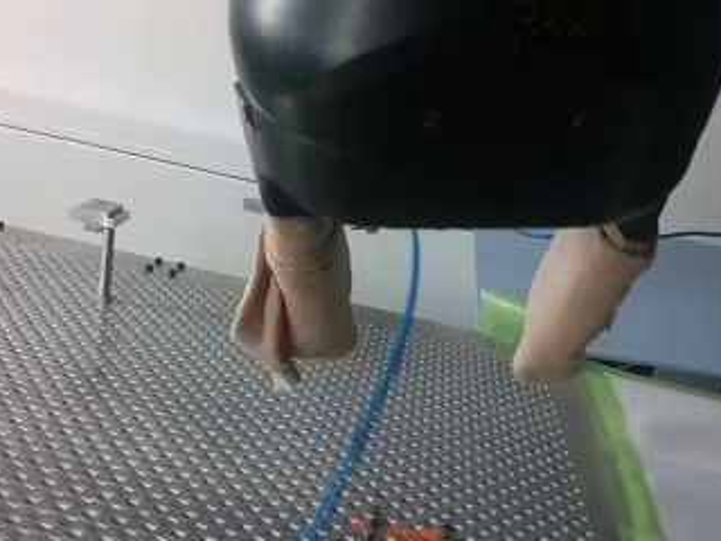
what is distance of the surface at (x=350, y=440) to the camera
Depth: 606 millimeters.
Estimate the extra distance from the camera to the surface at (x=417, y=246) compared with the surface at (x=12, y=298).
About 535 millimeters further away.
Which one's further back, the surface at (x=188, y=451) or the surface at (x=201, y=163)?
It would be the surface at (x=201, y=163).
